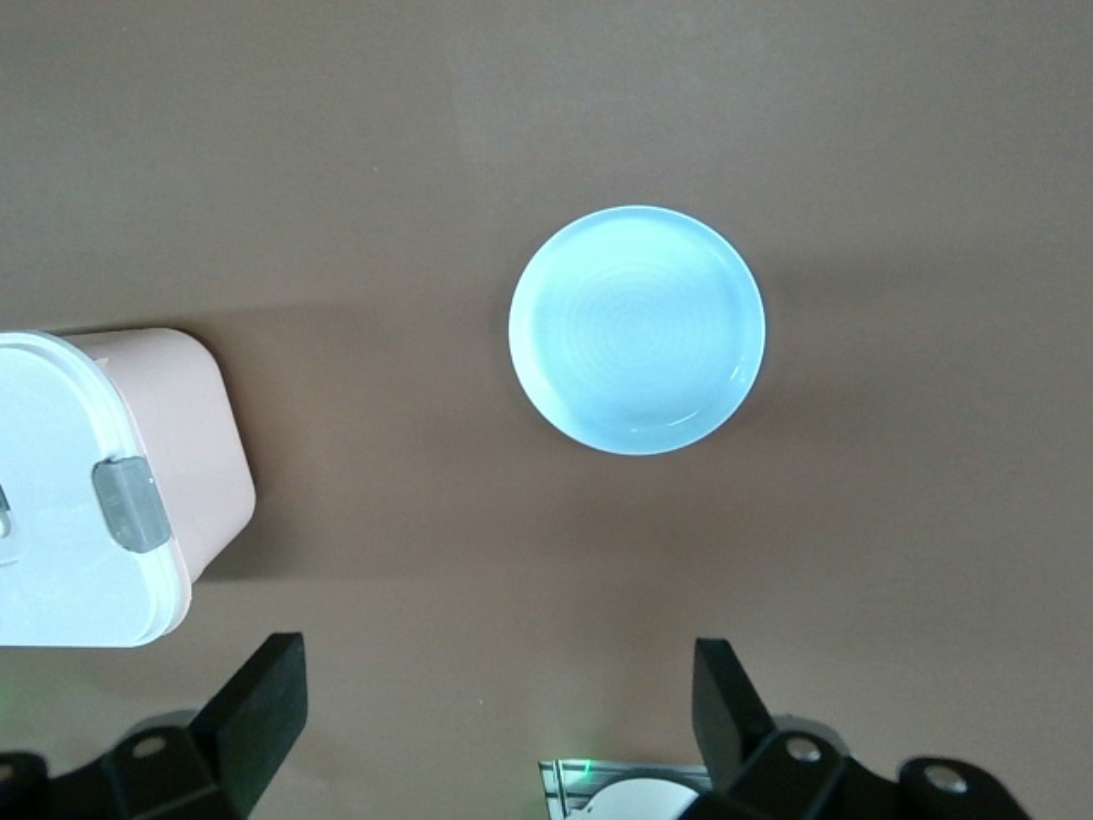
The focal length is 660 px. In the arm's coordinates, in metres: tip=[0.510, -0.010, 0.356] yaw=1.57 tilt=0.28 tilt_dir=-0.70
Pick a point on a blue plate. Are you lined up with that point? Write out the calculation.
Blue plate: pixel (636, 316)
Going straight down, the gripper lands at: (618, 339)
Gap right in the picture ≈ 0.013 m
Gap up in the picture ≈ 0.017 m
Picture right, in the arm's axes = (cos(yaw), sin(yaw)) = (cos(1.57), sin(1.57)) = (0.001, 1.000)
Picture up, in the arm's axes = (-sin(yaw), cos(yaw)) = (-1.000, 0.001)
Move = gap right * picture right + gap up * picture up = 0.013 * (0.001, 1.000) + 0.017 * (-1.000, 0.001) = (-0.017, 0.013) m
New position = tip + move = (0.510, -0.010) + (-0.017, 0.013) = (0.493, 0.003) m
Length of the move = sqrt((-0.017)^2 + 0.013^2) = 0.021 m
Lined up (within 0.02 m)? 0.021 >= 0.02, so no
